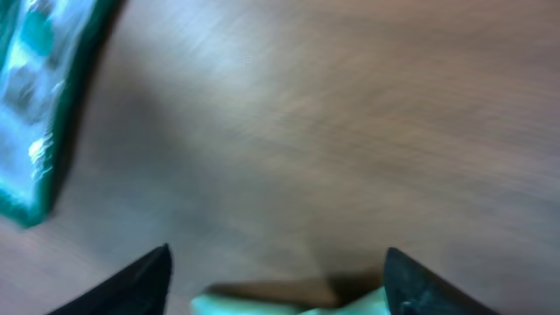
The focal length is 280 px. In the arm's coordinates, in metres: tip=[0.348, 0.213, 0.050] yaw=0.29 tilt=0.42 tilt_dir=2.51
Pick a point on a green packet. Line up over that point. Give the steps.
Green packet: pixel (53, 30)
Going straight down, the gripper lands at: (306, 211)
Gap right in the image: about -0.156 m
Gap up in the image: about 0.104 m
Image right, in the arm's axes = (cos(yaw), sin(yaw)) = (cos(0.29), sin(0.29)) = (0.958, 0.286)
Image up, in the arm's axes = (-sin(yaw), cos(yaw)) = (-0.286, 0.958)
Move = gap right * image right + gap up * image up = -0.156 * (0.958, 0.286) + 0.104 * (-0.286, 0.958) = (-0.179, 0.055) m
Goal = tip + move = (0.348, 0.213) + (-0.179, 0.055) = (0.169, 0.268) m
Distance to move = sqrt((-0.179)^2 + 0.055^2) = 0.187 m
Already lined up (within 0.02 m)? 0.187 >= 0.02, so no
